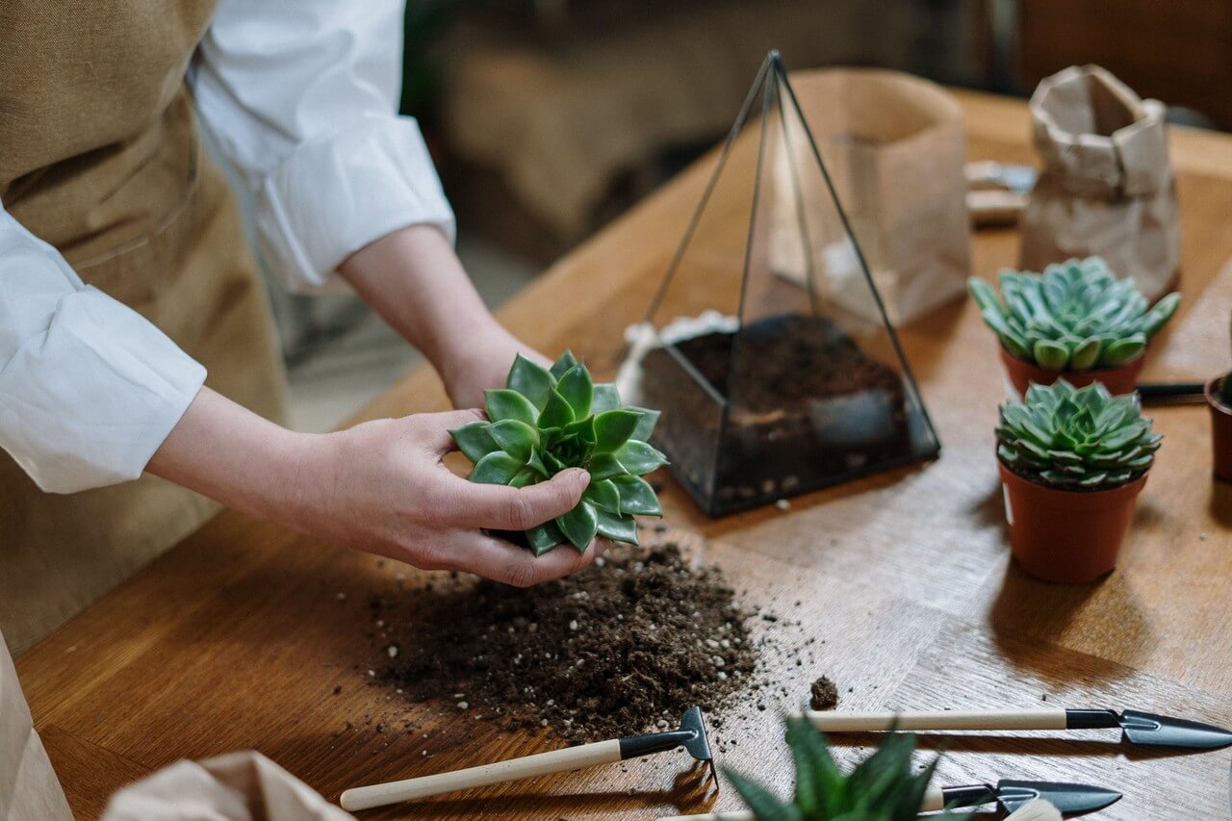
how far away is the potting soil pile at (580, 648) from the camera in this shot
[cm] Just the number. 90.8
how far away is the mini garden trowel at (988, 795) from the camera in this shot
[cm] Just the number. 79.1
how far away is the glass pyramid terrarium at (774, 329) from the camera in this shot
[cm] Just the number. 105.3
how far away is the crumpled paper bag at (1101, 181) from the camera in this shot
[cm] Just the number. 110.9
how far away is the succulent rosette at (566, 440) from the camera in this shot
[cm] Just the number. 90.1
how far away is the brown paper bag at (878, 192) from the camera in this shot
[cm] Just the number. 115.3
